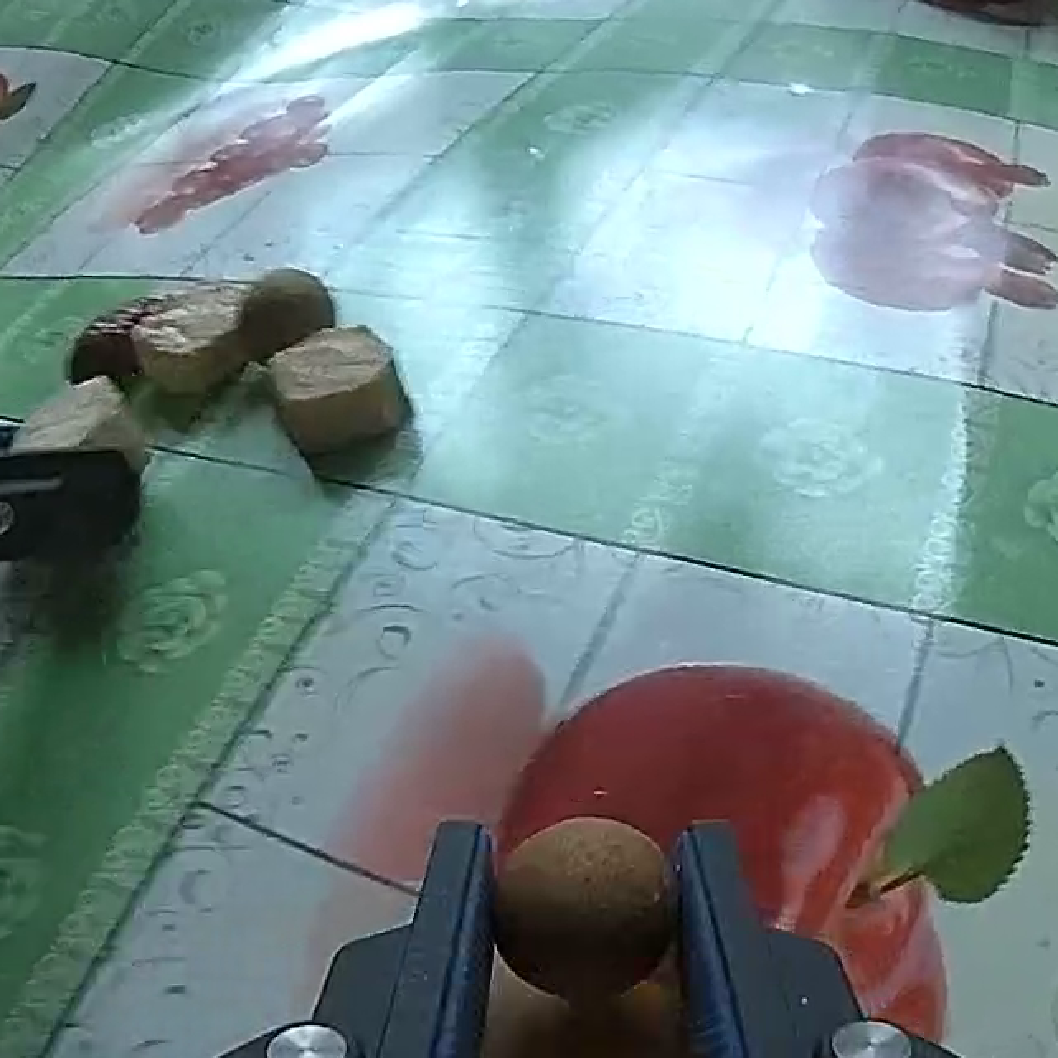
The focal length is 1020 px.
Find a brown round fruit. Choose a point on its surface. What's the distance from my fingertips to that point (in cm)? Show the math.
Where the fingertips would meet: pixel (570, 879), depth ≈ 12.9 cm
Brown round fruit: pixel (586, 905), depth ≈ 10.9 cm
Forward = object depth - fingertip depth = 10.9 - 12.9 = -2.0 cm
Right of the fingertips ≈ 0.2 cm
Down from the fingertips ≈ -0.3 cm
Distance = √(forward² + right² + down²) = √((-2.0)² + 0.2² + (-0.3)²) = 2.0 cm
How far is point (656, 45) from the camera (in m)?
0.320
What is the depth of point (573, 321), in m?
0.216
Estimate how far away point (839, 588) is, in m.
0.161
